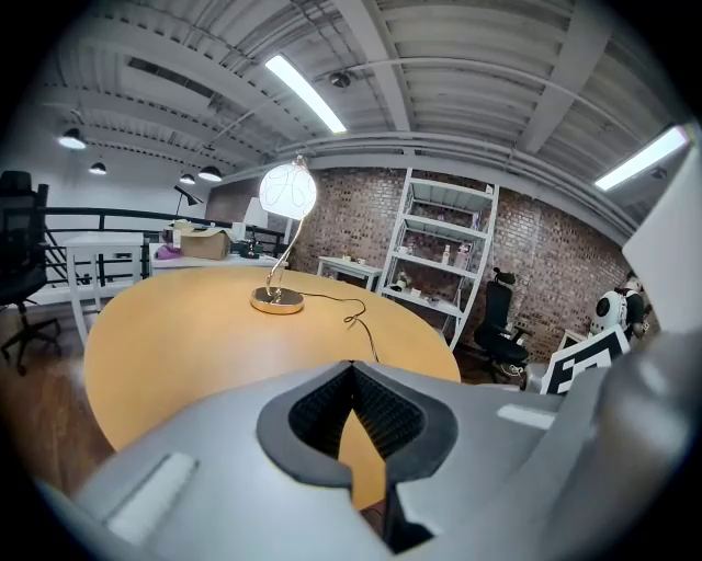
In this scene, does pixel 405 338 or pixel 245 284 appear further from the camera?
pixel 245 284

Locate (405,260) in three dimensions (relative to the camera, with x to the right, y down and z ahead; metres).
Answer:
(0.770, -0.264, 2.267)

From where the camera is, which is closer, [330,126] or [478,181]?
[330,126]

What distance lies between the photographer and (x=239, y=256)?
935 mm

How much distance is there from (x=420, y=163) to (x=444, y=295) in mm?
1947

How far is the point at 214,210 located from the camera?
4724 mm

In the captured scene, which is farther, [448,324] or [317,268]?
[317,268]

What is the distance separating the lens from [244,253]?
943 mm

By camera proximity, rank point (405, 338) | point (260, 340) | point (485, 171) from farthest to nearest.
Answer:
point (485, 171) → point (405, 338) → point (260, 340)

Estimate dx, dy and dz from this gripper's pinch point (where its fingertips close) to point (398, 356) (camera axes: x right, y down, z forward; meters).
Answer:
(0.098, 0.120, 0.230)

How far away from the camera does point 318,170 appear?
2.828 meters

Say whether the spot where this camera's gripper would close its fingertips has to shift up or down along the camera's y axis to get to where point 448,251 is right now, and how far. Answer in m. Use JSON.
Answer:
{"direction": "up", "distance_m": 0.330}

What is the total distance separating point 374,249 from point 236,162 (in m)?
5.269

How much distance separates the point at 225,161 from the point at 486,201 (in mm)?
6675

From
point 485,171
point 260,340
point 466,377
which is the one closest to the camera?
point 260,340

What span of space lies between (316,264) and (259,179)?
2.985m

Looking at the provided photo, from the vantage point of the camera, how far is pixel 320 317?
17.69 inches

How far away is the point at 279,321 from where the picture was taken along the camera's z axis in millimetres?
368

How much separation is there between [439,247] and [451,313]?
38.12 inches

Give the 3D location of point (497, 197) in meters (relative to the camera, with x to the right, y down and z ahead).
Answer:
(1.462, -0.811, 1.230)

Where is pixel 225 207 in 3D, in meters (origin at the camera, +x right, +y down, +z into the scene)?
(-4.046, -2.303, 4.345)

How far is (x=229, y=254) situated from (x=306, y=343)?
36.65 inches

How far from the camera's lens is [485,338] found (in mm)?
1362

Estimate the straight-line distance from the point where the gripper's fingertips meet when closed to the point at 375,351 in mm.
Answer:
260

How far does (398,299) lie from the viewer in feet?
7.689

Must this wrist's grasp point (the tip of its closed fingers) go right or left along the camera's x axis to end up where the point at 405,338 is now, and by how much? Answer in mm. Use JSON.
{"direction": "right", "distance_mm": 145}

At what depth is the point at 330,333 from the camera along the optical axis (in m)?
0.378
